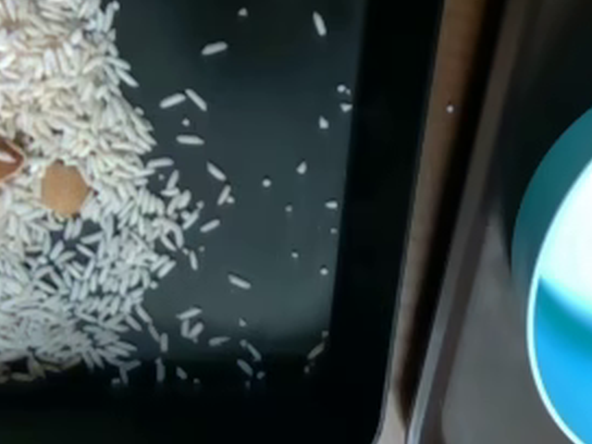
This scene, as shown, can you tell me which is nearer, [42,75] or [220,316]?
[42,75]

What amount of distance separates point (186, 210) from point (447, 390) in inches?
4.05

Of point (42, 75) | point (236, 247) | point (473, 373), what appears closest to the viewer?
point (42, 75)

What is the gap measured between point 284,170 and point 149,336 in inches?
2.50

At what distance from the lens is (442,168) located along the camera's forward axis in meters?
0.204

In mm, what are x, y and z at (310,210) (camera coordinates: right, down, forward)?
(5, -3, 204)

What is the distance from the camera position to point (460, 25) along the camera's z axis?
0.627ft

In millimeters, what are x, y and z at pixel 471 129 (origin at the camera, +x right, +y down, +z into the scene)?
(50, -27, 200)

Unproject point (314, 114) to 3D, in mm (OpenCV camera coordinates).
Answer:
(6, -29, 196)

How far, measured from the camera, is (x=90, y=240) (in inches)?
7.98

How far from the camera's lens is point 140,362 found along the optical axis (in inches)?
8.52

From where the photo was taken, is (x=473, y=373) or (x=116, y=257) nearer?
(x=116, y=257)

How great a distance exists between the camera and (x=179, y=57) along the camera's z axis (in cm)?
18.8

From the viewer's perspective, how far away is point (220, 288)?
21.0 centimetres

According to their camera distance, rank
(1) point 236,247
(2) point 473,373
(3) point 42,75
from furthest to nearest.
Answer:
(2) point 473,373 > (1) point 236,247 > (3) point 42,75

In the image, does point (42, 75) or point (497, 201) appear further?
point (497, 201)

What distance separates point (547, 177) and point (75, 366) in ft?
0.480

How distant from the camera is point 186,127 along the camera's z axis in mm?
194

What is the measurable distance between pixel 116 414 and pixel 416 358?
93 millimetres

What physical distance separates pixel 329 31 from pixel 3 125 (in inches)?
3.37

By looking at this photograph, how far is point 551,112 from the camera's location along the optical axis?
19.9cm

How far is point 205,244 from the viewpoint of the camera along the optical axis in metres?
0.206

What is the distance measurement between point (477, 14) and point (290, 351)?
113mm
